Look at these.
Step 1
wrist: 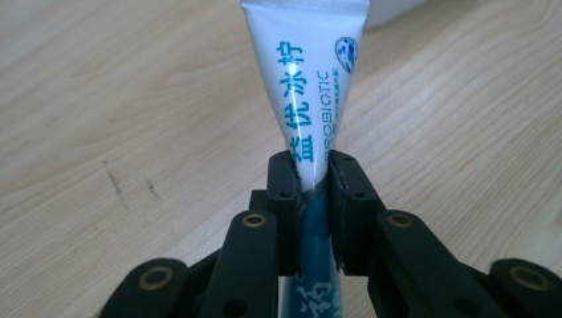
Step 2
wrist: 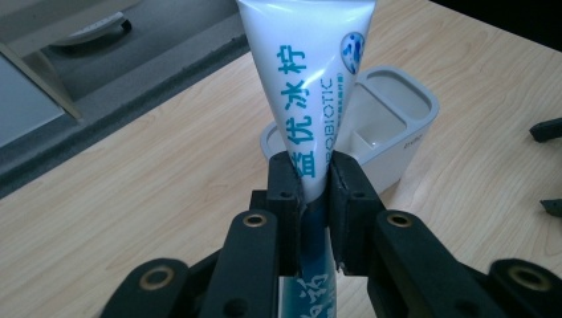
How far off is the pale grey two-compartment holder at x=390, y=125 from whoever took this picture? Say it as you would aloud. ten inches
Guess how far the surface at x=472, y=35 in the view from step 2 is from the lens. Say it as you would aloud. eighteen inches
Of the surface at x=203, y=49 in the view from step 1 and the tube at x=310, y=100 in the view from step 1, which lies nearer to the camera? the tube at x=310, y=100 in the view from step 1
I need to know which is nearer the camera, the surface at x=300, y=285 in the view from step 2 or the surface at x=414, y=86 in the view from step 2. the surface at x=300, y=285 in the view from step 2
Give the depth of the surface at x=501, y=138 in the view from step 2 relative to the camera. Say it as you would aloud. thirteen inches
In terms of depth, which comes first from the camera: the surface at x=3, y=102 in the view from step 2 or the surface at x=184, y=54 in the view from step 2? the surface at x=3, y=102 in the view from step 2
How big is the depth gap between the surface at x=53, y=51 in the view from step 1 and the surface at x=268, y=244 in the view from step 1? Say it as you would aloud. seven inches
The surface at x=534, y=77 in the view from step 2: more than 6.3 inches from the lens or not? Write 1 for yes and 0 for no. 1
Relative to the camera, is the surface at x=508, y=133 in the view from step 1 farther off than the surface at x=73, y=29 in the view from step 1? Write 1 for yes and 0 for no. 0
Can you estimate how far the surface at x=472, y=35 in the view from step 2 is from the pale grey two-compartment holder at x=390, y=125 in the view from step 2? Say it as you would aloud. thirteen inches
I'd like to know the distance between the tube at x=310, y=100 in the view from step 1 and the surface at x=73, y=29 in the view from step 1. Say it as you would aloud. ten inches
